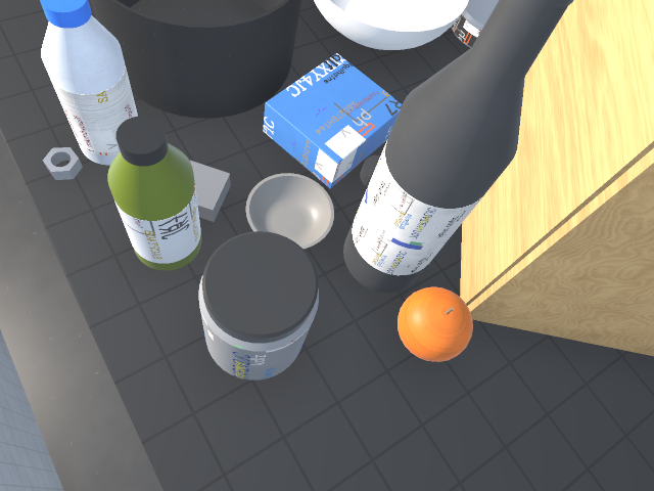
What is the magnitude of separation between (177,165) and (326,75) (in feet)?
0.735

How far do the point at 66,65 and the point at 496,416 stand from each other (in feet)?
1.425

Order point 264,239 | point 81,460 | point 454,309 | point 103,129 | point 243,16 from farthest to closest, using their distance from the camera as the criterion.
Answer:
point 81,460
point 243,16
point 103,129
point 454,309
point 264,239

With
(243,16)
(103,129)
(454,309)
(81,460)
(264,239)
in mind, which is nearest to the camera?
(264,239)

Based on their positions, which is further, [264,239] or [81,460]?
[81,460]

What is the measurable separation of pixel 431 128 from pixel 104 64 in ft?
0.835

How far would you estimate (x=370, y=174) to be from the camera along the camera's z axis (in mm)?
500

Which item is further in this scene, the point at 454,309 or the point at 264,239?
the point at 454,309

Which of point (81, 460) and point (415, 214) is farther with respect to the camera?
point (81, 460)

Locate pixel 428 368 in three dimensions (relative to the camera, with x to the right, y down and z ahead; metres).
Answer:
(0.087, 0.105, 0.439)

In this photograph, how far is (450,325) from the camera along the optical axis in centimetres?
39.9

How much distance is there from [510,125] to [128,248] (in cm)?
32.4

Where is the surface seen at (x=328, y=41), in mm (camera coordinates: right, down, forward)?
(2, -237, 596)

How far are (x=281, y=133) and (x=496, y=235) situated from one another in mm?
224

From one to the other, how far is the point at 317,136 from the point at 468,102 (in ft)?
0.725

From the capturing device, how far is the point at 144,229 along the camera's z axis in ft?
1.228

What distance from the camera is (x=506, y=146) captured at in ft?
0.968

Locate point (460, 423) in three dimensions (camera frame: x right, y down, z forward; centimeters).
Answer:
(11.0, 14.7, 42.2)

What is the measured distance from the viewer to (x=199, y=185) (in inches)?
18.02

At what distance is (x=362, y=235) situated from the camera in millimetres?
414

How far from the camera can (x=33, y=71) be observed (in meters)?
0.511

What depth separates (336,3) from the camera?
61.7 cm

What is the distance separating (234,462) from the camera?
0.382 m
